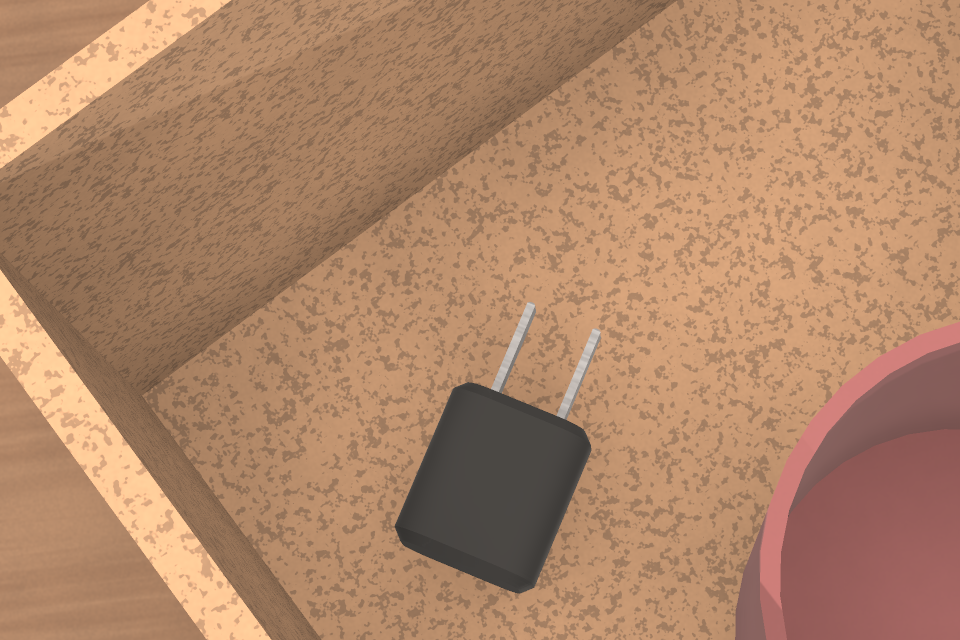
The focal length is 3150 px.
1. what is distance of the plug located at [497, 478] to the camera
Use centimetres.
55.4 centimetres
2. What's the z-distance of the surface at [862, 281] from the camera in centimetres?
57.8 centimetres
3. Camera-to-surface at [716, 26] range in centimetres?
58.8 centimetres
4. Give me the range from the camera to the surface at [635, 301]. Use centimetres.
58.0 centimetres
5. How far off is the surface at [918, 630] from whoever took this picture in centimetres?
56.3 centimetres
